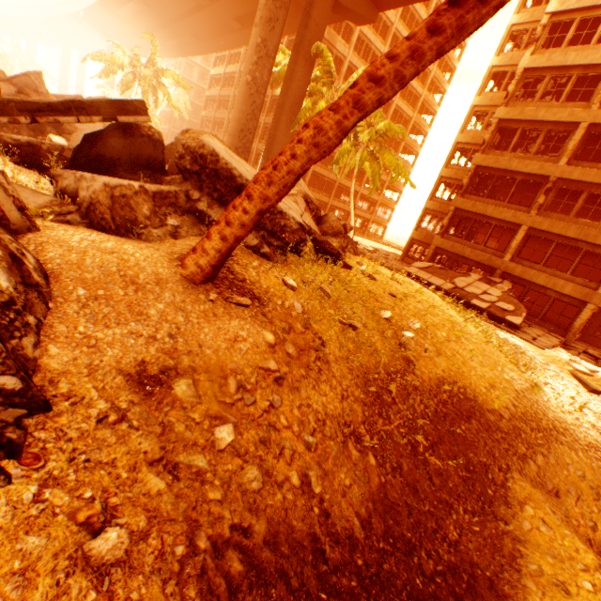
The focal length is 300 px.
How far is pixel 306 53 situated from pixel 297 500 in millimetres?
24286

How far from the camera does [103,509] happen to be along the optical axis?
204cm

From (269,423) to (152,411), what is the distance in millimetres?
1385

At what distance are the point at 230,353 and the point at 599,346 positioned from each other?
26225mm

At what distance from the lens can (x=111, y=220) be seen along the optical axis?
439 cm

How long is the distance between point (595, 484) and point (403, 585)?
22.2 ft

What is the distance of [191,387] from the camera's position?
3.21m

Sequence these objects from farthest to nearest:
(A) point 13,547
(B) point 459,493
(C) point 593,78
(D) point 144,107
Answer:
(C) point 593,78, (B) point 459,493, (D) point 144,107, (A) point 13,547

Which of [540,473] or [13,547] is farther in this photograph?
[540,473]

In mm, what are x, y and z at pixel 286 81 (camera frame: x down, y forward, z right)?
(-14548, 19938, -903)

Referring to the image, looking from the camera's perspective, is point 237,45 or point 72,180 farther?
point 237,45

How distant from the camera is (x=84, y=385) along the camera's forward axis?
102 inches

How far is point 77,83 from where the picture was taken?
206ft

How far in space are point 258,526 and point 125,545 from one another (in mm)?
1241

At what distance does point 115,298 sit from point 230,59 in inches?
2142

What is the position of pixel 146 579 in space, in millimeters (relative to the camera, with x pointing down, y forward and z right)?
(1858, 1998, -1021)

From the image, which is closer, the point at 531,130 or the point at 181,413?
the point at 181,413

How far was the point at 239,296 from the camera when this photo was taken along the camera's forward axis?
15.1 feet

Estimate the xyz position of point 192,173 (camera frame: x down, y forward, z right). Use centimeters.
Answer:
(-259, 611, -218)

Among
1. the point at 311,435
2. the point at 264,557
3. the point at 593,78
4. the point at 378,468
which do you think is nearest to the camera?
the point at 264,557

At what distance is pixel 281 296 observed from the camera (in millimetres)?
5242

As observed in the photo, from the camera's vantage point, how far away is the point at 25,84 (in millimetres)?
12820

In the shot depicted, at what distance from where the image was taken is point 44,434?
7.01 ft
